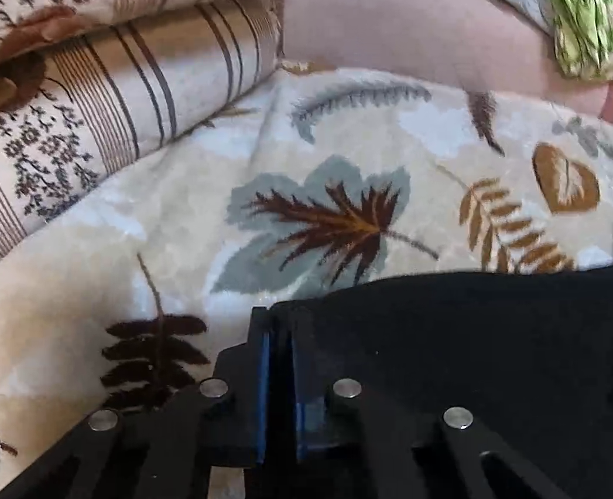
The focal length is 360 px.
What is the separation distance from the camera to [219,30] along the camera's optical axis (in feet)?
0.79

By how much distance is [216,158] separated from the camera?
0.26 meters

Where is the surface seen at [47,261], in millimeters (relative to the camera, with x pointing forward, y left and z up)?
(145, 127, -8)

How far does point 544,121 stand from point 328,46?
1.112ft

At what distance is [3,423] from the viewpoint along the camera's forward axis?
10.1 cm

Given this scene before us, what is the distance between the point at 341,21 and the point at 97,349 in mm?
467

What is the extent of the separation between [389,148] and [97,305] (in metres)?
0.26

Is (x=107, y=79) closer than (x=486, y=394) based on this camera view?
No

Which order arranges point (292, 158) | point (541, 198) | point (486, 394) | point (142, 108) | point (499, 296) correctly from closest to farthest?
1. point (486, 394)
2. point (499, 296)
3. point (142, 108)
4. point (292, 158)
5. point (541, 198)

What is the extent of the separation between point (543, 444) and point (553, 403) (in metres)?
0.02

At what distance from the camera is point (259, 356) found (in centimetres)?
9.1

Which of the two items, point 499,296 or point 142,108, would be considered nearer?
point 499,296

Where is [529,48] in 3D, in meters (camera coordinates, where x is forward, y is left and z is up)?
(0.423, -0.361, 0.304)

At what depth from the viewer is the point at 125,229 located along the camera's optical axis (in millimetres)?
188

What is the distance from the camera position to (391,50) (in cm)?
44.2

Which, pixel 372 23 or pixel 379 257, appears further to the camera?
pixel 372 23

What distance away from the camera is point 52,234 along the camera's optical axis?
0.514 ft

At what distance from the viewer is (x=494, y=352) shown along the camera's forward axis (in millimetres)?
156

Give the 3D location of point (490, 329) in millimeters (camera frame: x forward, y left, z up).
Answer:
(164, -94, -41)

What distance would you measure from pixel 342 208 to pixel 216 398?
194mm

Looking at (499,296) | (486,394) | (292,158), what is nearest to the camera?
(486,394)

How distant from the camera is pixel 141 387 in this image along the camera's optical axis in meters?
0.16

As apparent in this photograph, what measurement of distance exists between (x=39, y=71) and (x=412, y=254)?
0.877 ft
